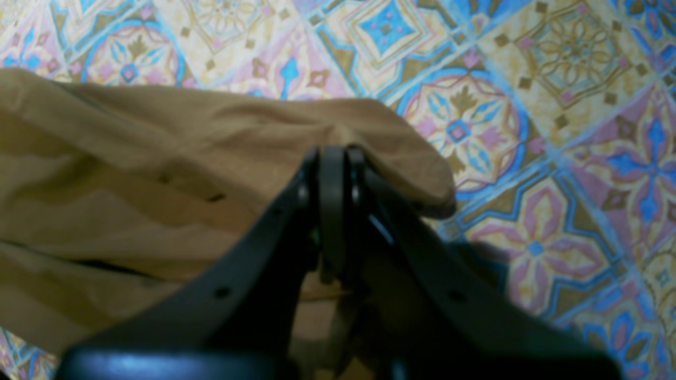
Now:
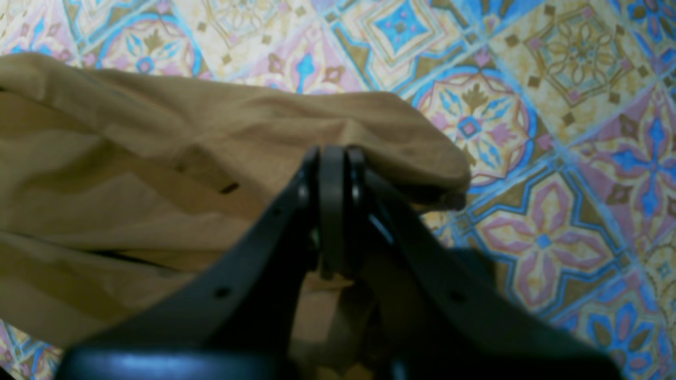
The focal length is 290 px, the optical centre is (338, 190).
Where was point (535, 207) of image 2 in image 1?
[526, 213]
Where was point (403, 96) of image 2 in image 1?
[389, 100]
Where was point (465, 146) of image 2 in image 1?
[453, 151]
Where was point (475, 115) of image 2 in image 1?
[464, 118]
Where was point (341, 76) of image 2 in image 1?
[326, 80]
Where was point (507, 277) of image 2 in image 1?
[497, 286]
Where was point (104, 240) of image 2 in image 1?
[88, 252]
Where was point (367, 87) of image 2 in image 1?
[353, 91]
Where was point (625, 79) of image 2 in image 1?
[622, 79]
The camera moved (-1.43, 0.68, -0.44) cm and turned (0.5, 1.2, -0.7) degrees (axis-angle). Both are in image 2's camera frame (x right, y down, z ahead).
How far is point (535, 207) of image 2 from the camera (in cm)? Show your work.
In image 1: (526, 213)
Lens distortion: small
With the camera's turn undone = (526, 213) rotated by (-0.5, -1.2, 0.7) degrees = (517, 217)
Parallax in x = 517 − 535 = -18 px
Pixels from centre = 517 − 338 = 179 px
Depth = (focal length × move right − pixels from centre × move ahead) ÷ parallax = (290 × (-1.43) − 179 × (-0.44)) ÷ (-18) = (-414.7 − (-78.76)) ÷ (-18) = -335.94 ÷ (-18) = 18.7 cm
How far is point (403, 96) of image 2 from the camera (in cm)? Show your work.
In image 1: (389, 100)
Lens distortion: small
With the camera's turn undone = (389, 100) rotated by (-0.5, -1.2, 0.7) degrees = (384, 104)
Parallax in x = 384 − 403 = -19 px
Pixels from centre = 384 − 338 = 46 px
Depth = (focal length × move right − pixels from centre × move ahead) ÷ parallax = (290 × (-1.43) − 46 × (-0.44)) ÷ (-19) = (-414.7 − (-20.24)) ÷ (-19) = -394.46 ÷ (-19) = 20.8 cm
